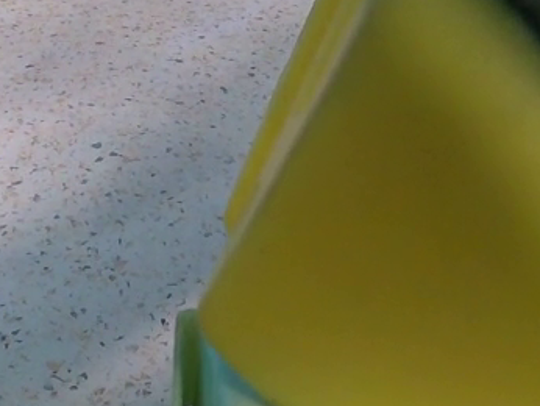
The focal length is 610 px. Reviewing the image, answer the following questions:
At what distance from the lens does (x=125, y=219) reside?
218mm

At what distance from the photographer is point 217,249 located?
0.708 feet

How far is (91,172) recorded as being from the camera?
0.234 meters

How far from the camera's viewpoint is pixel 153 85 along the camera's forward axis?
285 mm

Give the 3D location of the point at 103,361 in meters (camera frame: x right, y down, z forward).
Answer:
(-0.049, 0.047, 0.173)

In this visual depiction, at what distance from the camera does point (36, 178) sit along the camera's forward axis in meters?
0.226

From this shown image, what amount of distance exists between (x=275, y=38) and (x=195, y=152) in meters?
0.111

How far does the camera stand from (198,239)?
21.7 cm

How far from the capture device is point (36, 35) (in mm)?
305

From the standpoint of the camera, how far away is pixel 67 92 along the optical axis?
271 millimetres

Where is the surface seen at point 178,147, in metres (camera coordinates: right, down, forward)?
(-0.038, -0.023, 0.254)

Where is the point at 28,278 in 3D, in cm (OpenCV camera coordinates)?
(-7.9, 2.5, 19.1)

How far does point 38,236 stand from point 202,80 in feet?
0.405

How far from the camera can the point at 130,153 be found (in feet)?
0.808

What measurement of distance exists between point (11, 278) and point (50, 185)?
0.048 m

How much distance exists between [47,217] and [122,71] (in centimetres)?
10.4

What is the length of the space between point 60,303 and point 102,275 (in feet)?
0.058
